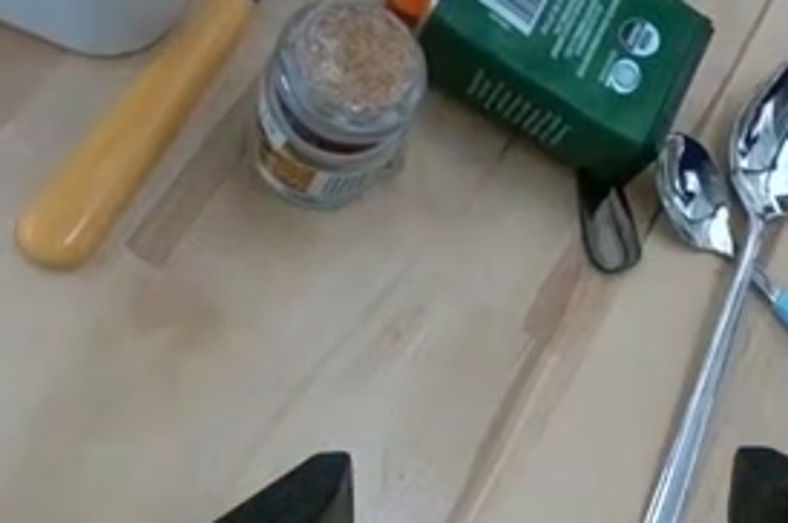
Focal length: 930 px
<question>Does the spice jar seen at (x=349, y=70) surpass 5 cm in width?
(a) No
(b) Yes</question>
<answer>a</answer>
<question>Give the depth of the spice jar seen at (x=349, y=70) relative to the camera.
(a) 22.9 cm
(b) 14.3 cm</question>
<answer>a</answer>
